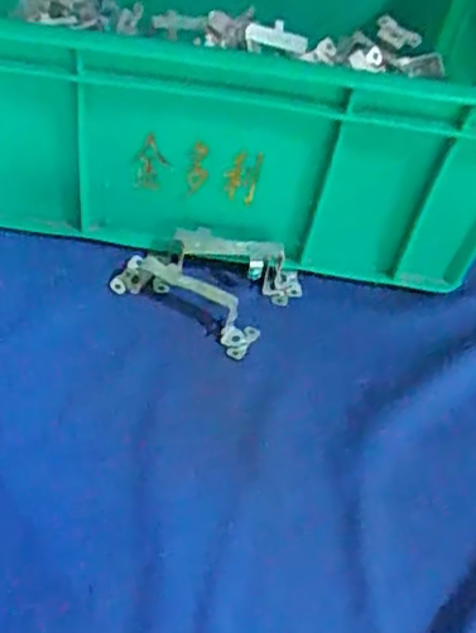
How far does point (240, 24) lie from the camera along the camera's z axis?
624mm

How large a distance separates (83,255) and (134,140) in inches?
3.51

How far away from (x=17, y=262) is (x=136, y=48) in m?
0.168

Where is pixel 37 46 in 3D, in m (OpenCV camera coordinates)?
(-0.115, -0.147, 0.427)

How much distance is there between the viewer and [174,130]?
478 mm

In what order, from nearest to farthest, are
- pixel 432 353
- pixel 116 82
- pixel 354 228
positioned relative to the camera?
pixel 116 82 < pixel 432 353 < pixel 354 228

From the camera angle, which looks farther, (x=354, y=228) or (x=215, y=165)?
(x=354, y=228)

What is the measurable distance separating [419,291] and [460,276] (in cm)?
3.0

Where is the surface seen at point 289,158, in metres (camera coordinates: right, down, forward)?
(0.031, -0.097, 0.496)

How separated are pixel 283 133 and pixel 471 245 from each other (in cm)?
15.4

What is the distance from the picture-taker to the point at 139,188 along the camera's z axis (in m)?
0.509

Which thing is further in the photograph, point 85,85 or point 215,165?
point 215,165

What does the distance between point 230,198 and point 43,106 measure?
136 millimetres

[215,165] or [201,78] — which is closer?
[201,78]

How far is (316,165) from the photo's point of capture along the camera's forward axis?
0.499m

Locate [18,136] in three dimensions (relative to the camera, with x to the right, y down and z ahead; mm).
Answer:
(-144, -113, 480)

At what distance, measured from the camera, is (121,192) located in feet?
1.673

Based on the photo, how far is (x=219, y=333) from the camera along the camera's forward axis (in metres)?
0.481

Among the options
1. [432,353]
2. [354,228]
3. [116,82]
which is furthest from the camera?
[354,228]

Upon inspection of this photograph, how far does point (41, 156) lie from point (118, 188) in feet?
0.179

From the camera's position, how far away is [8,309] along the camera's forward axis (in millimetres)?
503

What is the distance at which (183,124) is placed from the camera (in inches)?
18.69

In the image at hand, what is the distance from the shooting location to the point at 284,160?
1.635ft
